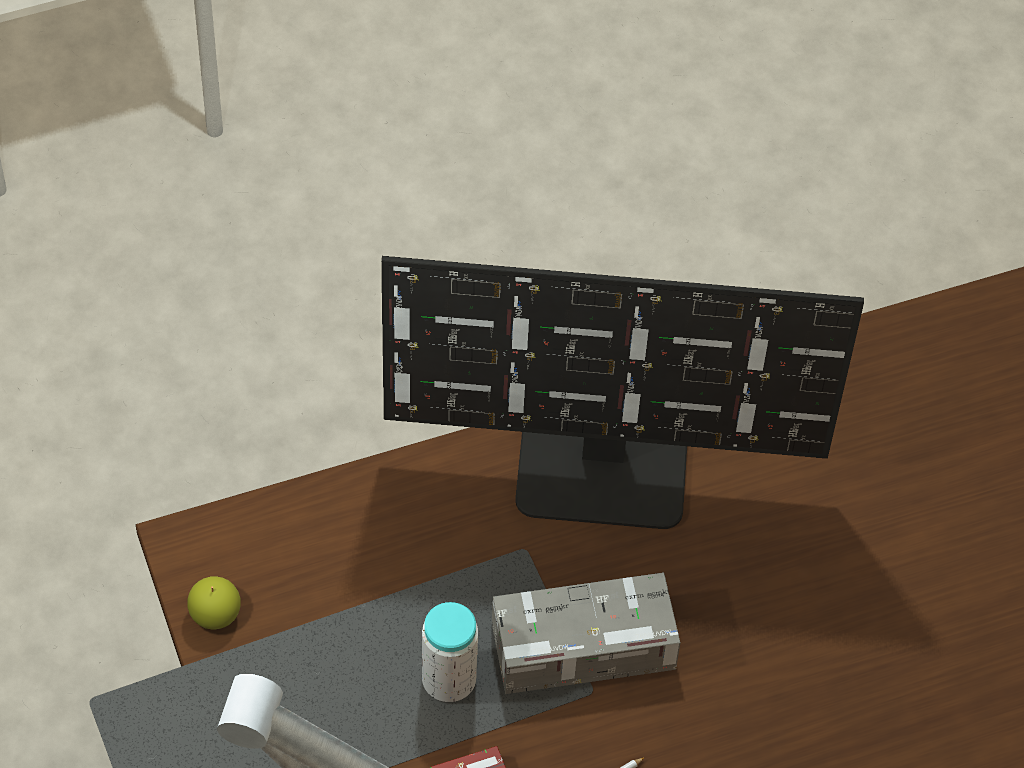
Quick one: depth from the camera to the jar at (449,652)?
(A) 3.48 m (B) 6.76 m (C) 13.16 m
A
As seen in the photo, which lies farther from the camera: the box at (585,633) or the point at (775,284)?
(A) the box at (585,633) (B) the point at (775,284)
B
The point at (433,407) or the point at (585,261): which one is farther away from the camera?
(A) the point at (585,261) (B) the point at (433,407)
A
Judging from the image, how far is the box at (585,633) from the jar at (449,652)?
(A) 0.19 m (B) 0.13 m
A
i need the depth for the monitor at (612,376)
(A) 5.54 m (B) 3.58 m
B
